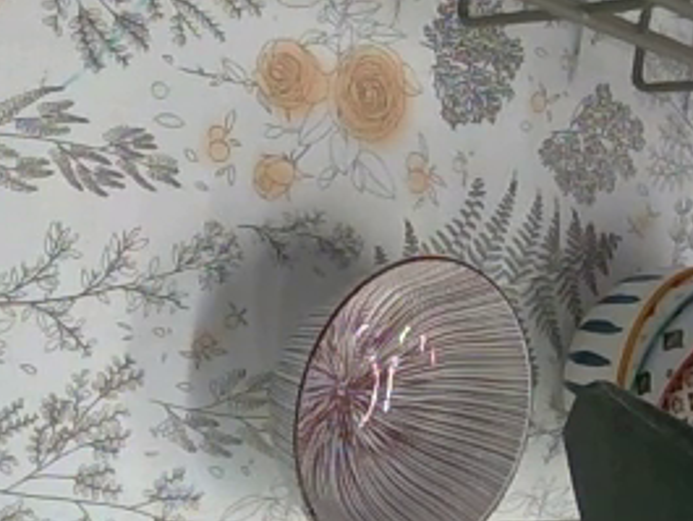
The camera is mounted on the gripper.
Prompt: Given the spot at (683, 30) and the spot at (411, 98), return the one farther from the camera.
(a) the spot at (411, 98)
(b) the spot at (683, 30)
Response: (b)

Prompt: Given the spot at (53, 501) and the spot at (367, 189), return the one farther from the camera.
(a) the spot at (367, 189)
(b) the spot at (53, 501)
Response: (a)

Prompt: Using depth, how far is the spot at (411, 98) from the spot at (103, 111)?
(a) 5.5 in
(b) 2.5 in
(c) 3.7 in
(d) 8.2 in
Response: (a)

